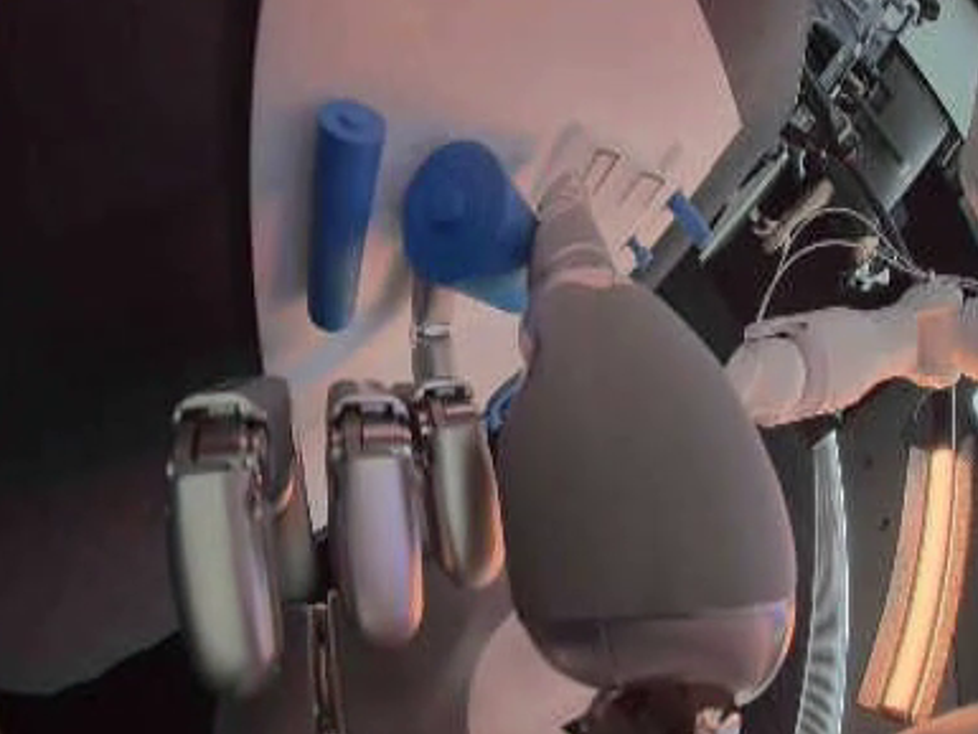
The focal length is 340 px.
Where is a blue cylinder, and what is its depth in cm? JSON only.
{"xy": [346, 206], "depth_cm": 6.5}
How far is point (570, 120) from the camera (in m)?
0.12
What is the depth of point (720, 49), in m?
0.14
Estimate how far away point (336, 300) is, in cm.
8.1
